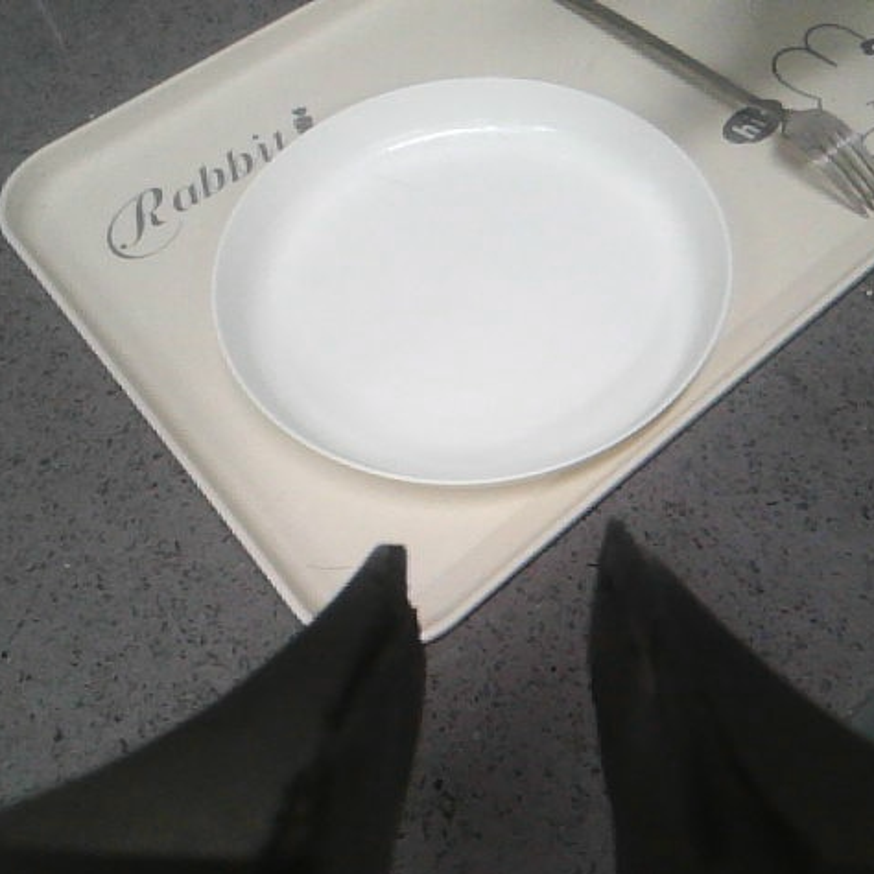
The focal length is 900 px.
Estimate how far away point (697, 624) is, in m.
0.094
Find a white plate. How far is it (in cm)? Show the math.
Position in the image: (472, 277)
Opposite edges: (214, 281), (729, 281)
Apparent span = 729 - 214 = 515 px
Actual span ~ 18.2 cm
Depth = focal length * actual span / apparent span = 900 * 18.2 / 515 = 31.8 cm
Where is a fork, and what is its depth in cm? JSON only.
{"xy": [821, 137], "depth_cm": 37.1}
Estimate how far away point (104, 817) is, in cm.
6.2
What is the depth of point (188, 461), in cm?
30.0
